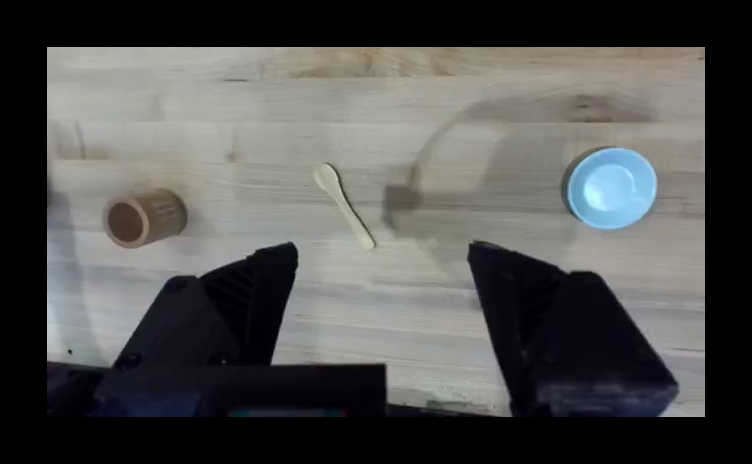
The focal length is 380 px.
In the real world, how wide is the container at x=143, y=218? The real width of the container at x=143, y=218 is roughly 2.3 inches.
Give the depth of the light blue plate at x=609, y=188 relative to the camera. The light blue plate at x=609, y=188 has a depth from the camera of 14.6 inches.
